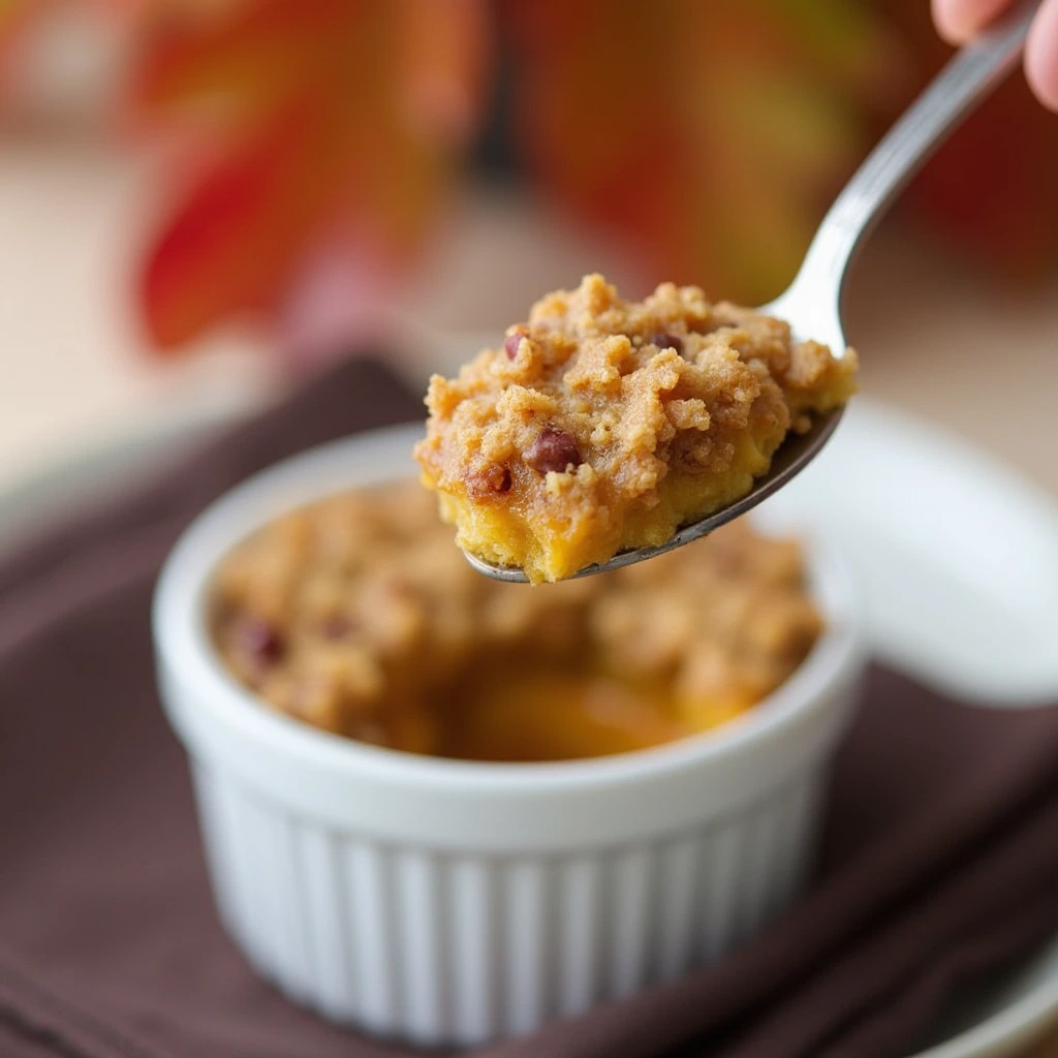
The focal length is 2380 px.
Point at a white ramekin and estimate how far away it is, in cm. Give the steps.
Location: (483, 835)
Opposite edges: (191, 766), (800, 877)
Apparent size = sqrt((800 - 191)^2 + (877 - 766)^2) = 619 px
Actual size: about 7.9 cm
Distance = focal length * actual size / apparent size = 2380 * 7.9 / 619 = 30.4 cm
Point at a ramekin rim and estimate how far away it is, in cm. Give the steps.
Location: (423, 767)
Opposite edges: (152, 614), (798, 714)
Apparent size = sqrt((798 - 152)^2 + (714 - 614)^2) = 654 px
Actual size: about 8.3 cm
Distance = focal length * actual size / apparent size = 2380 * 8.3 / 654 = 30.2 cm
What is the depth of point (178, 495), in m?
0.389
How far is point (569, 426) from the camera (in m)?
0.265
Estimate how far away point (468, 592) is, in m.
0.321
